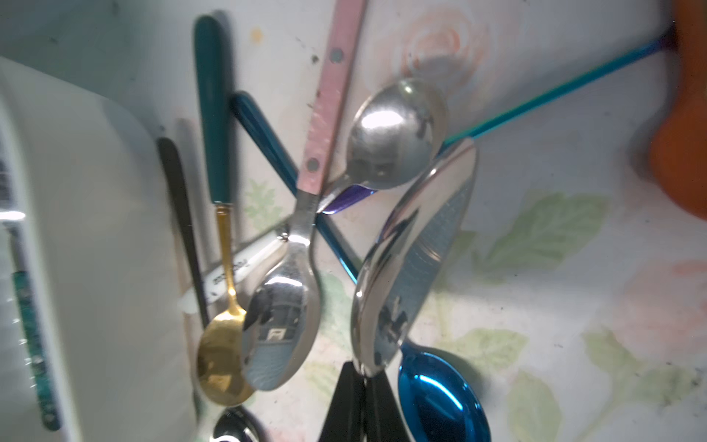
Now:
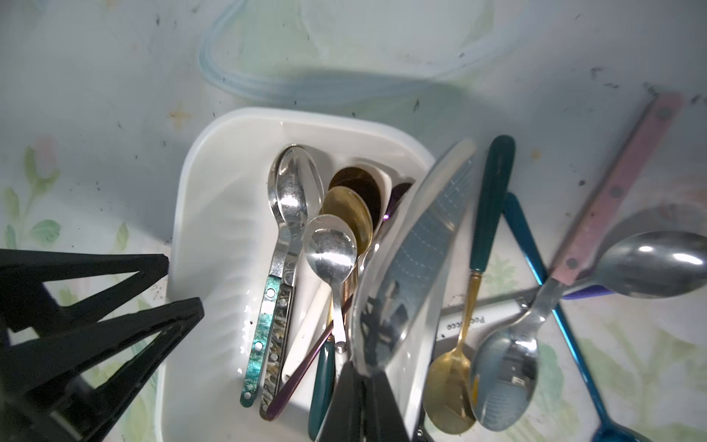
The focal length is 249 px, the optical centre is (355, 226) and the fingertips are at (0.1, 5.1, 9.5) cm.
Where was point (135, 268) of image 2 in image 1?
out of view
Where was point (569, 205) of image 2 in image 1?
[308, 92]
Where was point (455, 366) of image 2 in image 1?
[232, 326]
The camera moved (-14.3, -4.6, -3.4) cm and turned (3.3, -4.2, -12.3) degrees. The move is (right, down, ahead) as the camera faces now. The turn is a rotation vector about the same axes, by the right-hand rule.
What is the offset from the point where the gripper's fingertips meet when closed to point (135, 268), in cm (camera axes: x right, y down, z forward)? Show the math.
Match in image 1: out of view, so can't triangulate
Estimated depth ≈ 18.0 cm
Right of the camera ≈ -16.0 cm
Down from the camera ≈ 2.8 cm
Offset = (right, down, depth) − fingertips = (-16.0, 2.8, 18.0) − (0.1, 5.1, 9.5) = (-16.1, -2.3, 8.5) cm
Between the fingers? no
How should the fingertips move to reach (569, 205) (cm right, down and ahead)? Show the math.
Match in image 1: (308, 92)
Lens distortion: small
Without the rotation = (308, 92) rotated by (-3.3, 4.2, 12.3) degrees = (355, 106)
Shift in x = 355 − 569 = -214 px
Pixels from centre = 355 − 355 = 0 px
Depth = (focal length × move right − pixels from centre × move ahead) / shift = (249 × (-14.3) − 0 × (-3.4)) / (-214) = (-3560.7 − 0) / (-214) = -3560.7 / (-214) = 16.6 cm
Right of the camera = (x − centre x) × depth / focal length = (569 − 355) × 16.6 / 249 = 14.3 cm
Down from the camera = (y − centre y) × depth / focal length = (205 − 226) × 16.6 / 249 = -1.4 cm
Offset = (right, down, depth) − fingertips = (14.3, -1.4, 16.6) − (0.1, 5.1, 9.5) = (14.2, -6.5, 7.1) cm
Between the fingers? no
